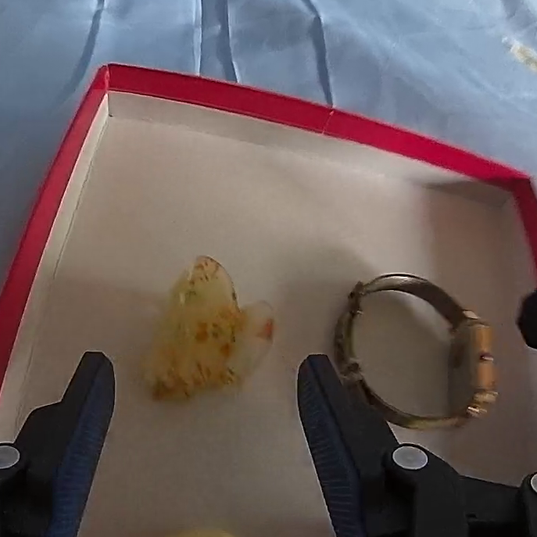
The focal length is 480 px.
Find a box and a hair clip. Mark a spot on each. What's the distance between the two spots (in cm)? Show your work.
Box: at (228, 98), depth ≈ 19.2 cm
Hair clip: at (205, 336), depth ≈ 13.5 cm
Difference across the image ≈ 8.7 cm
Depth difference = 19.2 - 13.5 = 5.7 cm
Straight-line distance = √(difference across the image² + depth difference²) = √(8.7² + 5.7²) = 10.4 cm
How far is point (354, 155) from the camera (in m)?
0.205
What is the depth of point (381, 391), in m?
0.157
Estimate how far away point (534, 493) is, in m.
0.060
